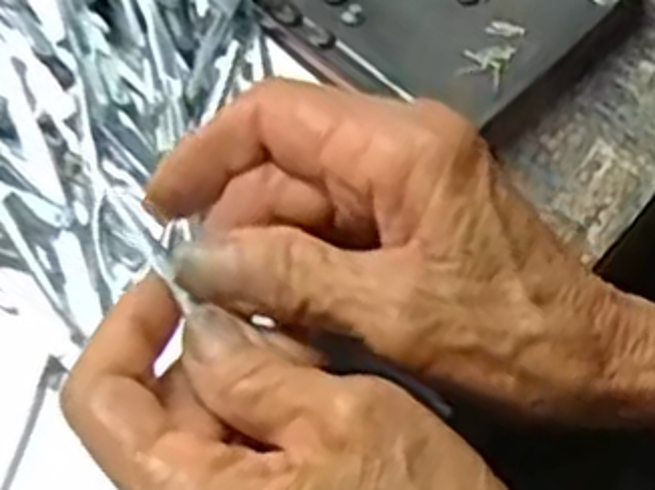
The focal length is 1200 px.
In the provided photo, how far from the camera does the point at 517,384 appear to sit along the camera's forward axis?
0.872 feet

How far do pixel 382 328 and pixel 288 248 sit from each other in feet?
0.11

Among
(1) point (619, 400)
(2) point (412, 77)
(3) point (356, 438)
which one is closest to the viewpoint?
(3) point (356, 438)

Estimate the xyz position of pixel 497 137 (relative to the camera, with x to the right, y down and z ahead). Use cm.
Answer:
(5.4, -3.4, 38.2)

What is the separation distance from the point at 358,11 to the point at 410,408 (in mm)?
194

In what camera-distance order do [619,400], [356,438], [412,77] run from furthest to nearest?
[412,77] > [619,400] > [356,438]

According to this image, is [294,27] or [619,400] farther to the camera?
[294,27]

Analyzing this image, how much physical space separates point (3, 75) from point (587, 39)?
18.3 cm

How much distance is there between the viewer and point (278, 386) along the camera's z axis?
0.860 feet

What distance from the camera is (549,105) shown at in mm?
386

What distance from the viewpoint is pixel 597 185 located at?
0.37 metres

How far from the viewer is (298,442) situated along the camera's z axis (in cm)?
25.5

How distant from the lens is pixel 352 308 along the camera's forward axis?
0.880ft

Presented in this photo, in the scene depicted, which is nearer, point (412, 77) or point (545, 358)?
point (545, 358)

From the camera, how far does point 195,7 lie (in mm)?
404

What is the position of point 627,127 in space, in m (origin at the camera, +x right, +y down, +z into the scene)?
(0.095, -0.038, 0.378)

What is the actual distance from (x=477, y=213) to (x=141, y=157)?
0.467 ft

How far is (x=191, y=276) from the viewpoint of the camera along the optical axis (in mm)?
289

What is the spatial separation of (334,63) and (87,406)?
17.9cm

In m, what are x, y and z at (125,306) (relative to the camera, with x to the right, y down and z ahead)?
(-0.044, 0.014, 0.277)

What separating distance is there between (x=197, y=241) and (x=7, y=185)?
0.10 metres

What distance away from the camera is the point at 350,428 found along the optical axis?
0.811 feet
